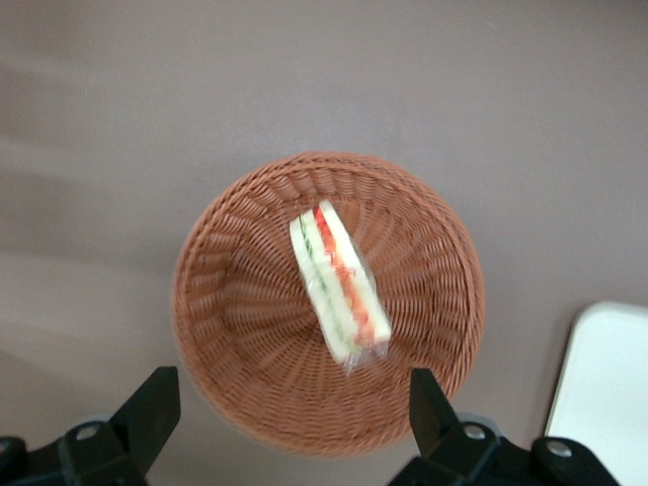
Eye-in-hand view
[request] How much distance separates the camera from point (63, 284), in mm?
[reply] 418 mm.
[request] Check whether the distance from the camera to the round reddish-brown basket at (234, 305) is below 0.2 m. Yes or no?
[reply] No.
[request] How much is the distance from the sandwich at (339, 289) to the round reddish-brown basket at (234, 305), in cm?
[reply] 14.5 cm.
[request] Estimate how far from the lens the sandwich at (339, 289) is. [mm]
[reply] 318 mm.
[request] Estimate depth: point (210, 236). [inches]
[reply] 14.5 in.
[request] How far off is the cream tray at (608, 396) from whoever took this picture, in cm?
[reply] 43.1 cm.
